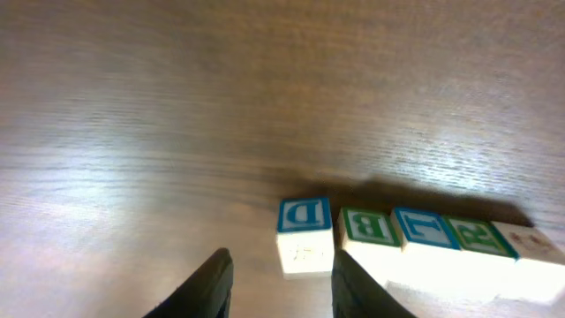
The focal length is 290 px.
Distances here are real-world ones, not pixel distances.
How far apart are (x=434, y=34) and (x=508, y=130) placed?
6.6 cm

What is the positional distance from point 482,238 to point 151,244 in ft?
0.69

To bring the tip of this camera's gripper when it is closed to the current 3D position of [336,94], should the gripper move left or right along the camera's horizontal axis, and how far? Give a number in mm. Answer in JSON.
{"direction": "right", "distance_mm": 29}

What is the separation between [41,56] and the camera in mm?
145

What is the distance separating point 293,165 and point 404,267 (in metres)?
0.08

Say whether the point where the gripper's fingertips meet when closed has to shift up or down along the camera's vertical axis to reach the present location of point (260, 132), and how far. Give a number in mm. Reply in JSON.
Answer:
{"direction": "up", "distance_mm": 49}

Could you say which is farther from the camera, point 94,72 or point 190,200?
point 190,200

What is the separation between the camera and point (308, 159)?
6.38 inches

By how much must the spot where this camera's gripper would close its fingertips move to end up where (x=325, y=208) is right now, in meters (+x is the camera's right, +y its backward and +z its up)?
(0.026, -0.067, 0.006)

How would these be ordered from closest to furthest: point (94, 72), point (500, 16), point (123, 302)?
1. point (500, 16)
2. point (94, 72)
3. point (123, 302)

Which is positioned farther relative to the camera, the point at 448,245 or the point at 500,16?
the point at 448,245

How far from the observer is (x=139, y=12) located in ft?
0.43

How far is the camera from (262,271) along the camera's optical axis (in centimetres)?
20.6

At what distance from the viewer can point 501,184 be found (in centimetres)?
16.1

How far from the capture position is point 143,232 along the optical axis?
0.647 ft

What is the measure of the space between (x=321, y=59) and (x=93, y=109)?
126 mm

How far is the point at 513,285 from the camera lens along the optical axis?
0.508 feet

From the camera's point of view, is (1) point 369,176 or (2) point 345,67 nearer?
(2) point 345,67

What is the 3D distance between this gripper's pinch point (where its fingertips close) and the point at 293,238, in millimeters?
54

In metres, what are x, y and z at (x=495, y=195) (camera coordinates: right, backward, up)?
(0.125, -0.165, -0.022)

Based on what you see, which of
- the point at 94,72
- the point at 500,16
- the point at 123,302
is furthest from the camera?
the point at 123,302

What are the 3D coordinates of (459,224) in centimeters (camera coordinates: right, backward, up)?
(10.4, -16.5, -3.9)

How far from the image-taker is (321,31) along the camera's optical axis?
0.430ft

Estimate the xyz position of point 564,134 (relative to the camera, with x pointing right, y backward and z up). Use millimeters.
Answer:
(146, -145, 12)

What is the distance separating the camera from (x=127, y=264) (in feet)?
0.70

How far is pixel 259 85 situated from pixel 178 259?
0.464 feet

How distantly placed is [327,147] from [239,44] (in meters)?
0.07
